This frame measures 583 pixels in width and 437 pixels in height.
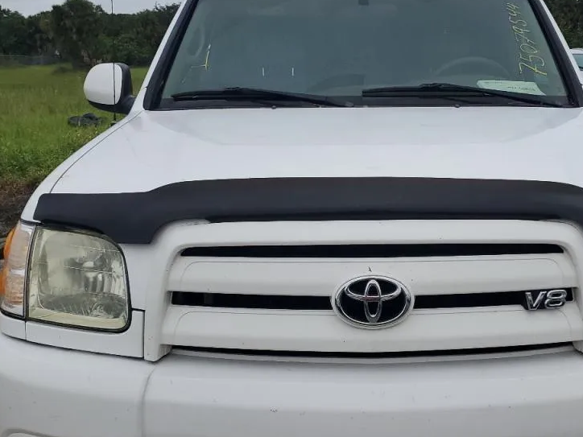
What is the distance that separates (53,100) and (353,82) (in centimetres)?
1691

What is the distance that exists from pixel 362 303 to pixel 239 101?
140cm

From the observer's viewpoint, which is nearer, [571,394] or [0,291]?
[571,394]

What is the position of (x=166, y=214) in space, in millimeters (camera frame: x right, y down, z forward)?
(-283, -8, 1892)

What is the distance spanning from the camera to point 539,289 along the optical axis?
183cm

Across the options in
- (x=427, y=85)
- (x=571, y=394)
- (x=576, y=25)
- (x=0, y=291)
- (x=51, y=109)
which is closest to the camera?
(x=571, y=394)

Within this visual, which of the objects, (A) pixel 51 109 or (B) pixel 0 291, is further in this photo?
(A) pixel 51 109

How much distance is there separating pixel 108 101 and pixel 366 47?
106 centimetres

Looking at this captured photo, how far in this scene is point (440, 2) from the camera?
341 cm

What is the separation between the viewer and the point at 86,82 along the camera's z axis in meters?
3.42

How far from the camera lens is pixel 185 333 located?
1879mm

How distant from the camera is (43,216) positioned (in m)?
2.03

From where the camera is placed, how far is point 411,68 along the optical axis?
3152mm

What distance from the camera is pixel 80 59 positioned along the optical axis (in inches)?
1413

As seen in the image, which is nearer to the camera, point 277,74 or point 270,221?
point 270,221

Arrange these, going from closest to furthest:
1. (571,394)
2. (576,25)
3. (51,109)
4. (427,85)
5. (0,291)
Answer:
(571,394), (0,291), (427,85), (51,109), (576,25)

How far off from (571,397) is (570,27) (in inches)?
2480

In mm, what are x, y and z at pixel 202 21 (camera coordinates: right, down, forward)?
(-362, -811, 3478)

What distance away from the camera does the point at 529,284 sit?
1.82 meters

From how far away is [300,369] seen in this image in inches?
72.3

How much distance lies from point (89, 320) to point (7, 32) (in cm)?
7288

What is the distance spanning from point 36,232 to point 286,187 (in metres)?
0.65

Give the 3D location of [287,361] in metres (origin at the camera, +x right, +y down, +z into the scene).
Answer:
(-0.01, 0.33, 1.86)
